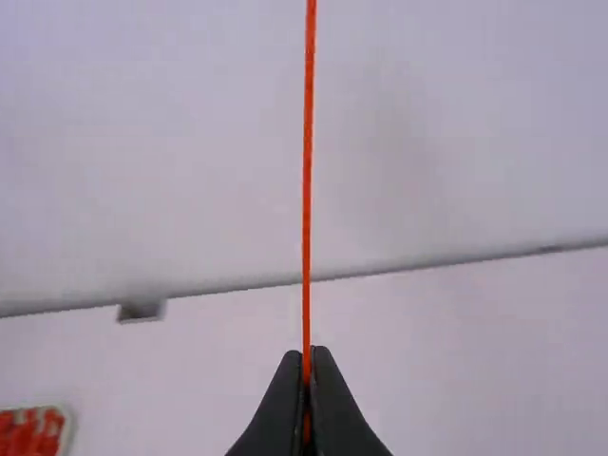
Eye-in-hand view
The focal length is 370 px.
How far does the camera sit from pixel (x=372, y=336), in mm? I'd estimate 457 mm.
Tell me how far into the scene pixel (x=234, y=355) sits, measured from the camera. Report lengths in mm. That's 456 mm.
What's the z-distance of pixel (x=472, y=369) from the camera, in mm? It's roughly 421 mm from the lens.
depth of pixel (x=483, y=435)
Report lengths in mm. Approximately 378 mm.
